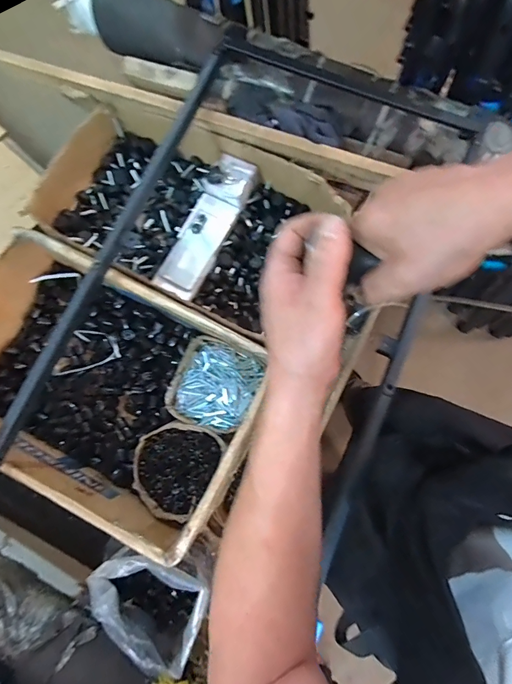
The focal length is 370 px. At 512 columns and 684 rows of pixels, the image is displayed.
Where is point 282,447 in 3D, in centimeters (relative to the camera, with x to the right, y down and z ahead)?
(2.1, 8.3, 29.4)

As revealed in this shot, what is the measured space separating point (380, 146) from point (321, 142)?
0.385 feet

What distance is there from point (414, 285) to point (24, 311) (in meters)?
0.745

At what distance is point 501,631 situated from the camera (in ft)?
0.779

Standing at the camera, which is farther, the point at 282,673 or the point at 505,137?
the point at 505,137

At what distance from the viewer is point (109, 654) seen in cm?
53.6

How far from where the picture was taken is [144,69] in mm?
780

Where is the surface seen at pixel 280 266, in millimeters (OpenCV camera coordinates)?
(20, -62, 304)

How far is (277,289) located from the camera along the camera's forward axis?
11.78 inches

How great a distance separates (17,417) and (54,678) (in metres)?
0.342

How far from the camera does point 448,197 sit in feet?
0.804

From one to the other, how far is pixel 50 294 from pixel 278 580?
0.694 m

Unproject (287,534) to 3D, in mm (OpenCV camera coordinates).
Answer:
(26, 156, 302)

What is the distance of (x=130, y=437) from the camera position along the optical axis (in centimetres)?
72.2

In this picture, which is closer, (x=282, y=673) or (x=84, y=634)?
(x=282, y=673)

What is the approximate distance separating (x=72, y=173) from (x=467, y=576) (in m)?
0.870

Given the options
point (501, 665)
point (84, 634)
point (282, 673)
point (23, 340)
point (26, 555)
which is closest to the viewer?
point (501, 665)

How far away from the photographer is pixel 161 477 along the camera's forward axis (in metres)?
0.658

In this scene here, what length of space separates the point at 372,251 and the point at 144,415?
56.7cm

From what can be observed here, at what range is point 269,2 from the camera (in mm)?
954

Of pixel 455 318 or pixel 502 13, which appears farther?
pixel 455 318

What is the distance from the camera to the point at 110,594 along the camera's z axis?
55.2cm

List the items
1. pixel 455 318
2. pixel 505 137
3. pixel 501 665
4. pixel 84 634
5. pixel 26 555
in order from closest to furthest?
1. pixel 501 665
2. pixel 84 634
3. pixel 505 137
4. pixel 26 555
5. pixel 455 318
